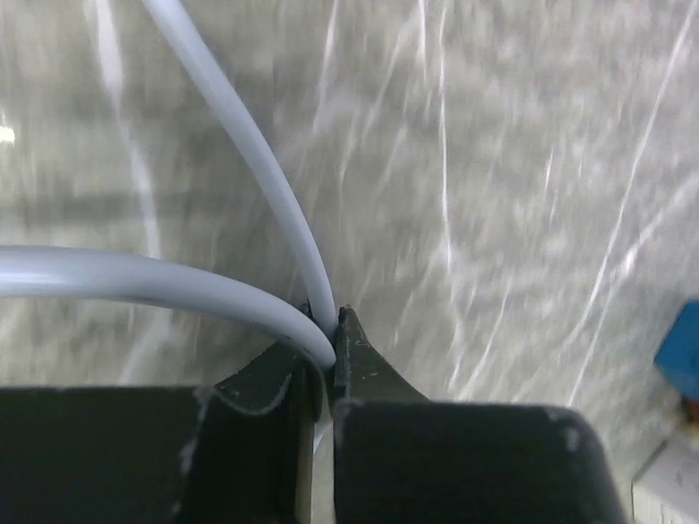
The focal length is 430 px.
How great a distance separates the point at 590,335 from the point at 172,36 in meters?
0.265

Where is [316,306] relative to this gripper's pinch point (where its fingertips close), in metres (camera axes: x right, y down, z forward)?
(-0.004, -0.005, -0.016)

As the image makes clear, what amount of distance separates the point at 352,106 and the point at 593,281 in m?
0.185

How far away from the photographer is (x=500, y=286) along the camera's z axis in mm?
204

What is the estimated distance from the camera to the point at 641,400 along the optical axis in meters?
0.325

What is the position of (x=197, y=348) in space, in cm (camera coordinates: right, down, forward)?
(-4.8, 2.7, 13.6)

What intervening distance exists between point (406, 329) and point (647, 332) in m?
0.221

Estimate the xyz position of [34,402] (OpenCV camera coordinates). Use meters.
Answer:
(-0.025, 0.011, 0.034)

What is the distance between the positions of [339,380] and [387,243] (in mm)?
85

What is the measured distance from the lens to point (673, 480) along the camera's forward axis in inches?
13.66

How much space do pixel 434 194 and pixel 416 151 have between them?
19mm

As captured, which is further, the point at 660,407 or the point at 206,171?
the point at 660,407

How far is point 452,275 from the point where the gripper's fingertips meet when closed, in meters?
0.064

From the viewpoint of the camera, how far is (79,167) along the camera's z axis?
108 millimetres

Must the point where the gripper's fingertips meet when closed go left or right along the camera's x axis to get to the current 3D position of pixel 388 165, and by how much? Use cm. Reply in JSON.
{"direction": "right", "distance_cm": 2.0}

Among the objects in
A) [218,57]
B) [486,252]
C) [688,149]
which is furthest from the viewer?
[688,149]

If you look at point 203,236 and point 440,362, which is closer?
point 203,236

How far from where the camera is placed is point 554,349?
0.795 feet

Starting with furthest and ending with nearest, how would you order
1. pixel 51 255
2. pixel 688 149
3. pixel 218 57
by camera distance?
pixel 688 149 → pixel 218 57 → pixel 51 255

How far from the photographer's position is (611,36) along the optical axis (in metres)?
0.198

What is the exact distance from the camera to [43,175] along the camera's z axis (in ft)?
0.343

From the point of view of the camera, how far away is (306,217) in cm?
14.4

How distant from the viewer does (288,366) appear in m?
0.091

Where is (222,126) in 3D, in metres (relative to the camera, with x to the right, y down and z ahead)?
(-0.036, -0.040, 0.123)

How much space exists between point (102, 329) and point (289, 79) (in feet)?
0.300

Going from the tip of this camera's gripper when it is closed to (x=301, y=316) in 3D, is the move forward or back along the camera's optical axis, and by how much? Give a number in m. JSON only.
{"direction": "back", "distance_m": 0.044}

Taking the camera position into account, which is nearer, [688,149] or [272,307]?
[272,307]
